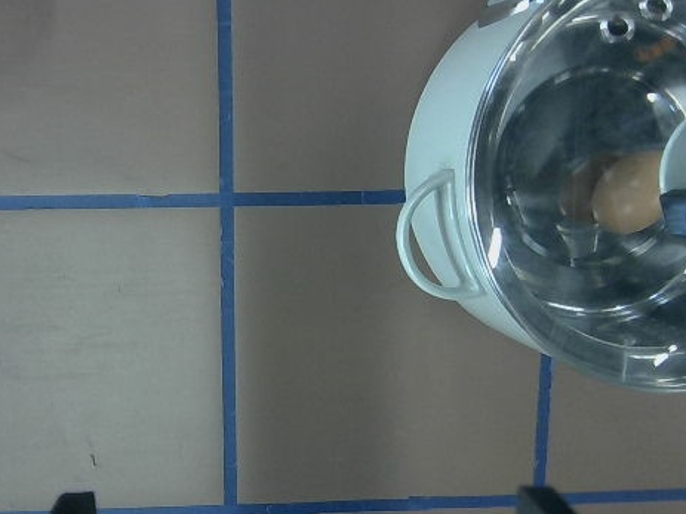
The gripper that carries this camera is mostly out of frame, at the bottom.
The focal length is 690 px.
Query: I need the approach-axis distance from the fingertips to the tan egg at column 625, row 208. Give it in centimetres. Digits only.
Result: 27.2
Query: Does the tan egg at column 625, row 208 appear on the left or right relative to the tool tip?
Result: right
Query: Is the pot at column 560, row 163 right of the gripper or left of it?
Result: right
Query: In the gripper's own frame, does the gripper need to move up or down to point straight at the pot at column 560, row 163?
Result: up
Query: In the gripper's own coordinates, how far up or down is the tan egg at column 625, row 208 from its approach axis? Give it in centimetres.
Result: up by 6.1
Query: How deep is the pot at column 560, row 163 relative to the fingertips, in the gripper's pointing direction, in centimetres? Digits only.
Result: 30.1
